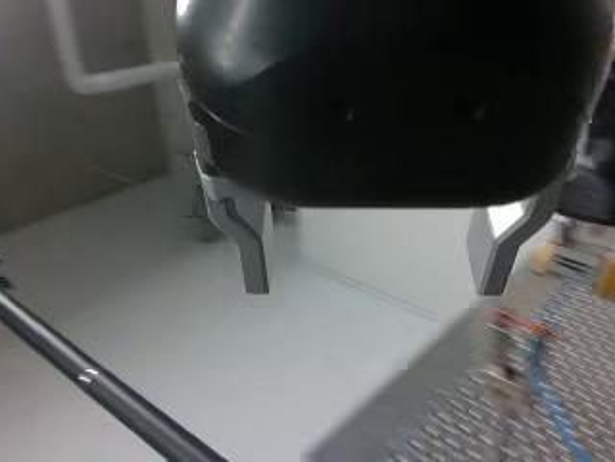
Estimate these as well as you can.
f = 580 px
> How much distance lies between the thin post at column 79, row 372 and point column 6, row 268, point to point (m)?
1.771 m
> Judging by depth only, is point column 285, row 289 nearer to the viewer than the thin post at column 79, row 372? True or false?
False
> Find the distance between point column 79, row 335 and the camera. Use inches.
70.7 in
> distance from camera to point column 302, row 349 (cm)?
169.6 cm
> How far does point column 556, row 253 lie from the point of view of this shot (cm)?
42.9 cm
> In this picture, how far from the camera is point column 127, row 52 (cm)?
254.4 cm
